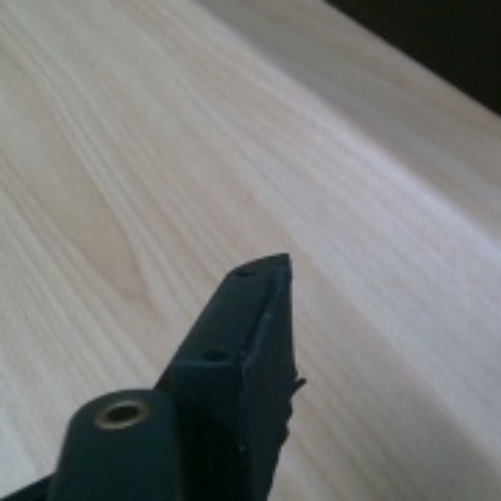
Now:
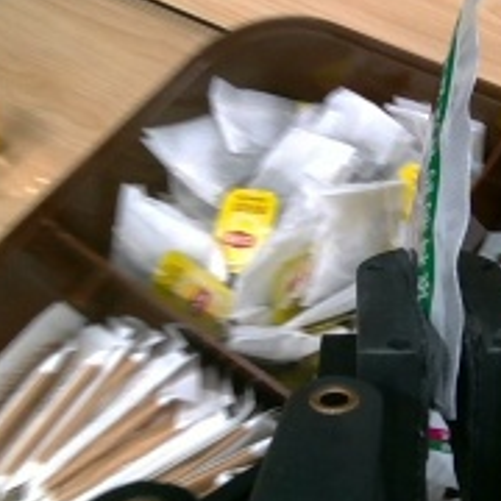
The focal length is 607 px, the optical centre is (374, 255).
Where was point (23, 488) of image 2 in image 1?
out of view
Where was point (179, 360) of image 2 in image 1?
out of view
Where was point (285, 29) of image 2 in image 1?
out of view
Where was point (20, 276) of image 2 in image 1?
out of view
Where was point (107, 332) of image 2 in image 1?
out of view
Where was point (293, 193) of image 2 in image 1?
out of view
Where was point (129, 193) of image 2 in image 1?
out of view
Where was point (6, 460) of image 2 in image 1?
out of view
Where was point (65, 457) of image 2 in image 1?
out of view
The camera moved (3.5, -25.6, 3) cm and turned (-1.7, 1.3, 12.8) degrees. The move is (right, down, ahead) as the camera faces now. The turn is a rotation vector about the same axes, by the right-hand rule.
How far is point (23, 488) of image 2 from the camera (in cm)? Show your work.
Same point in image 1: out of view, so can't triangulate
Depth by eye ≈ 19.1 cm
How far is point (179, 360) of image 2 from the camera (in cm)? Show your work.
Same point in image 1: out of view, so can't triangulate
Depth by eye ≈ 20.5 cm
